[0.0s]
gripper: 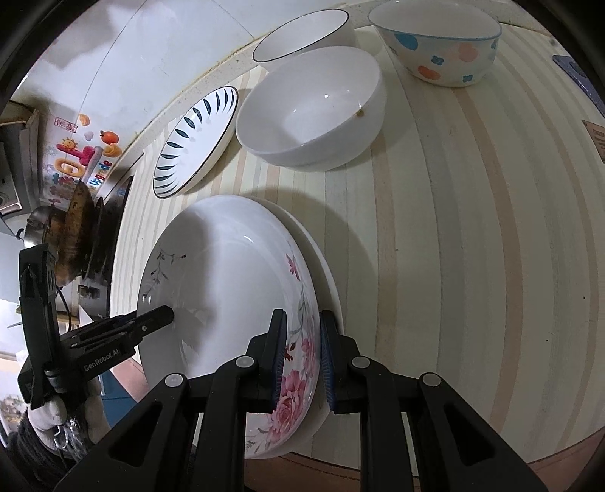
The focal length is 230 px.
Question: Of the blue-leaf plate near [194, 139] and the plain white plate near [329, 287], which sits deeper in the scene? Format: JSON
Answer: {"result": "blue-leaf plate"}

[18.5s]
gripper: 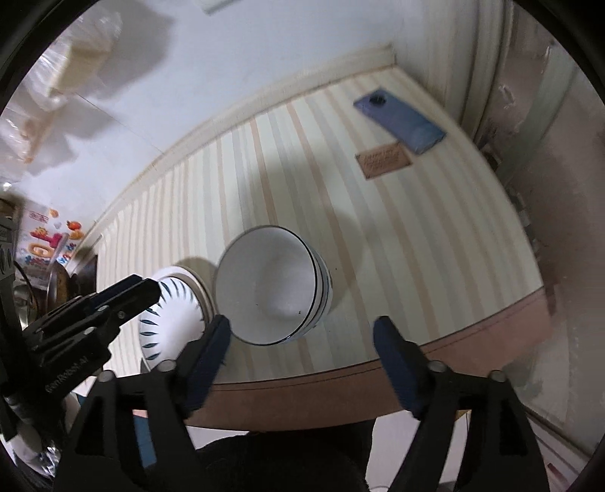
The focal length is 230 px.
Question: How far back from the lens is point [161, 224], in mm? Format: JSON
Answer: {"result_mm": 420}

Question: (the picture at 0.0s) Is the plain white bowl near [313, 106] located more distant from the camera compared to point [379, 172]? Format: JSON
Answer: {"result": true}

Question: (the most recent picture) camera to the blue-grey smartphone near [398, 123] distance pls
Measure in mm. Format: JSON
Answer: {"result_mm": 285}

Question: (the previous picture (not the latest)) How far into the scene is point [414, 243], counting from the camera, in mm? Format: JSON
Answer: {"result_mm": 127}

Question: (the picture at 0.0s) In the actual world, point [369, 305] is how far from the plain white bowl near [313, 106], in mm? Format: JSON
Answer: {"result_mm": 171}

